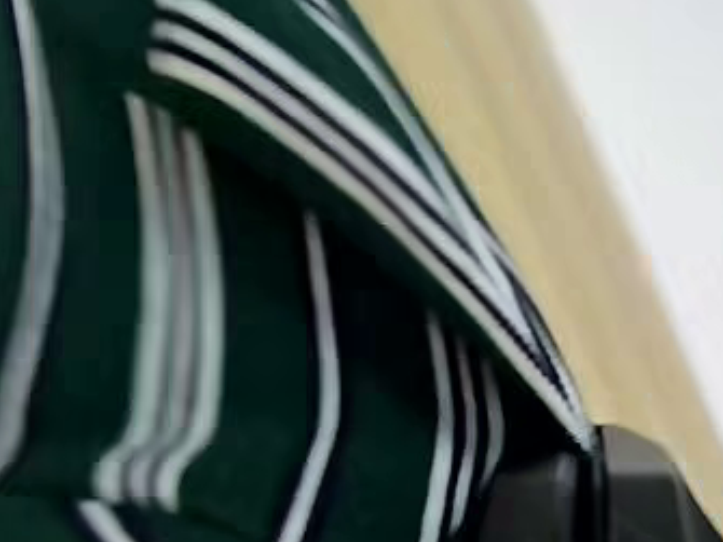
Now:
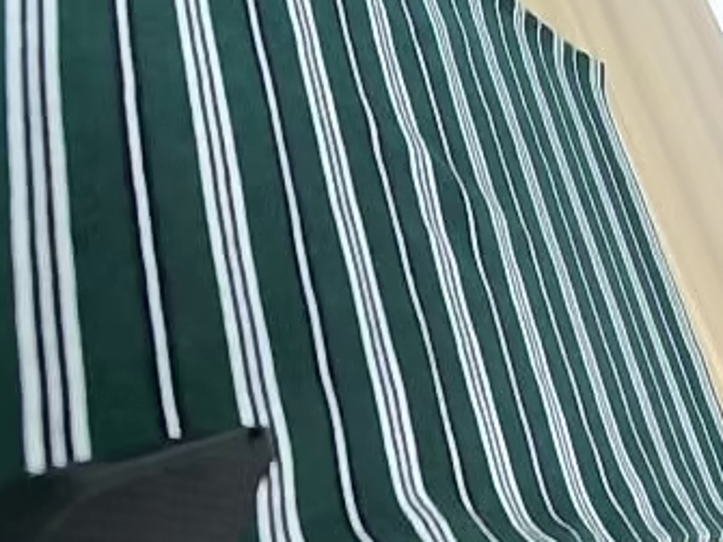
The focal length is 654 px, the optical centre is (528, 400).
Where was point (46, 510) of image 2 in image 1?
on the gripper
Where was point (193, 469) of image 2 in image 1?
on the gripper
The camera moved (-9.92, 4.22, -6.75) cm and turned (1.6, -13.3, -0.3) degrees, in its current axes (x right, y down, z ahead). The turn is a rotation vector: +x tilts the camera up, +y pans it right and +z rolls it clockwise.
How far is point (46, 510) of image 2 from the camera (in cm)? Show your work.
In image 1: it moves with the camera, so can't triangulate
Depth by eye ≈ 6.0 cm
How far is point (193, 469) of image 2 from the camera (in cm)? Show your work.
In image 1: it moves with the camera, so can't triangulate
Depth by eye ≈ 8.0 cm
